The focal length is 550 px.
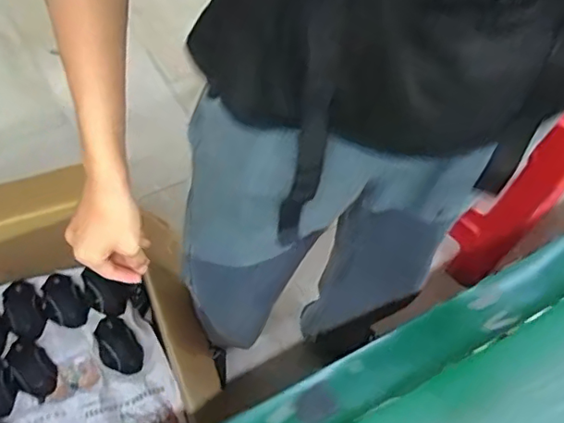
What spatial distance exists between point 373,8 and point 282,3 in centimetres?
6.2

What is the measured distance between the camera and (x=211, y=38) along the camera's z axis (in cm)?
45.7

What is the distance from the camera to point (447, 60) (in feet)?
1.30

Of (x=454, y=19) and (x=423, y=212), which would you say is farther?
(x=423, y=212)

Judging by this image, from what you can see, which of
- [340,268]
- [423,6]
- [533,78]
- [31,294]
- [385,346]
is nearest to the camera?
[423,6]

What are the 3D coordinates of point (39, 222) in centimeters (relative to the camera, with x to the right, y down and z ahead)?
(-42.0, 2.1, 91.5)

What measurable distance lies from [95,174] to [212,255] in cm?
19.4

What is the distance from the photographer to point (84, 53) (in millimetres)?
449

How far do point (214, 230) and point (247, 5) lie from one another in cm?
26.0

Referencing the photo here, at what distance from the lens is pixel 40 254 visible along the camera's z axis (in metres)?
1.06

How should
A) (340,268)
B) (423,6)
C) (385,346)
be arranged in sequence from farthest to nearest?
(340,268) → (385,346) → (423,6)

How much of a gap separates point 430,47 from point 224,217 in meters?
0.28

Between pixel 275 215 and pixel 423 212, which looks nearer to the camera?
pixel 275 215

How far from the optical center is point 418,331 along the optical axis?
19.11 inches

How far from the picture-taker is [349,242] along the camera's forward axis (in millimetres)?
815

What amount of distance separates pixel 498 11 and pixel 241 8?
0.17 metres

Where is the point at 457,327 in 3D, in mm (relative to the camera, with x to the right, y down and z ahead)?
(156, 106, 496)

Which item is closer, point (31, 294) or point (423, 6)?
point (423, 6)

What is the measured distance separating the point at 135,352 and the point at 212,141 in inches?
24.21

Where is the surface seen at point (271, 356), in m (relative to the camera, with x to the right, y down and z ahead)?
(-0.025, 0.319, 1.157)

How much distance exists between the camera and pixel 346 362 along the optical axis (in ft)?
1.52

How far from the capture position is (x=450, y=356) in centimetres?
49.0

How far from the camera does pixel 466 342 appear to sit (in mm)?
496
